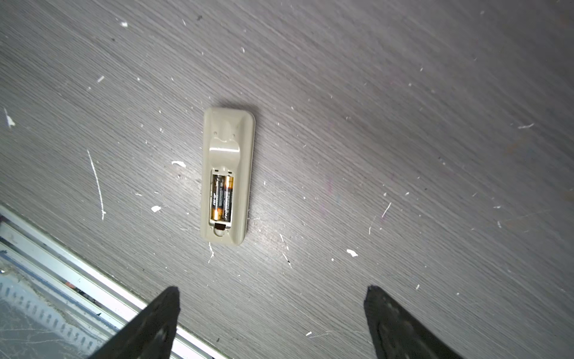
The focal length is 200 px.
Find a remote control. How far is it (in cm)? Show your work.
Position in the image: (228, 140)
Opposite edges: (221, 243), (230, 108)
Size in pixels = sqrt((230 - 221)^2 + (243 - 108)^2) = 135 px
Real size: about 12.7 cm
Distance = focal length * real size / size in pixels = 200 * 12.7 / 135 = 18.8 cm
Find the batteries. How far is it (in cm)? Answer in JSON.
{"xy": [222, 199], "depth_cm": 20.6}
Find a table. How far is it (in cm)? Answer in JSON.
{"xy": [404, 124], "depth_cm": 19.1}
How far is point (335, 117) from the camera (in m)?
0.196
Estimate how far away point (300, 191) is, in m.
0.215
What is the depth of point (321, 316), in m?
0.243
